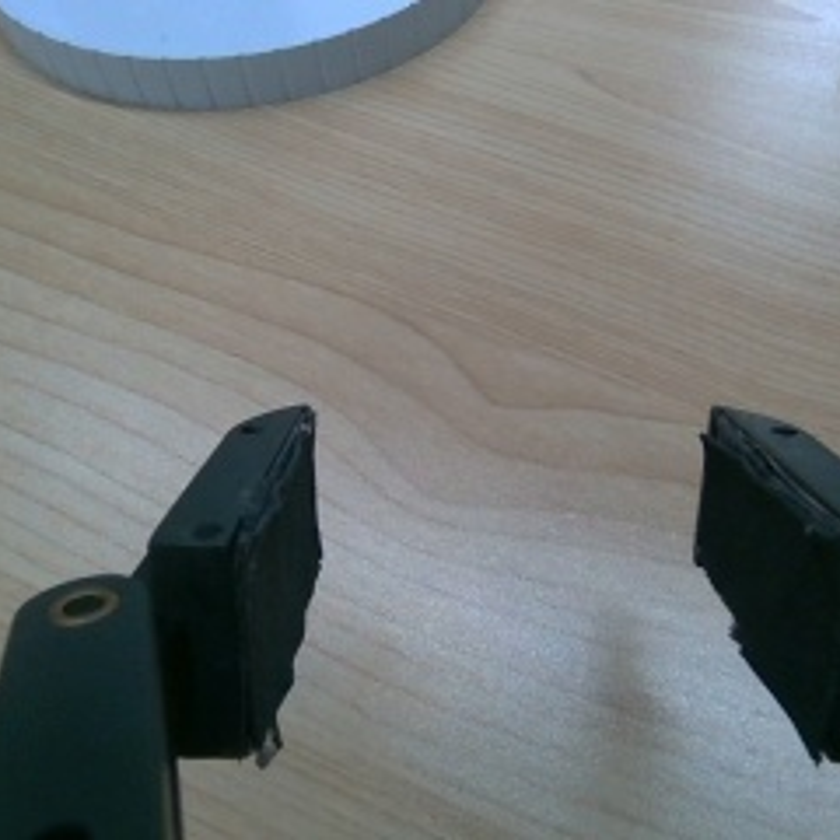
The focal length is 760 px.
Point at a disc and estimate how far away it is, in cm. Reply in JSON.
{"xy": [159, 54], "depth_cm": 20.0}
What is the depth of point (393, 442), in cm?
15.6
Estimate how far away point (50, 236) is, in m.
0.189
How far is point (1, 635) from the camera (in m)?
0.139
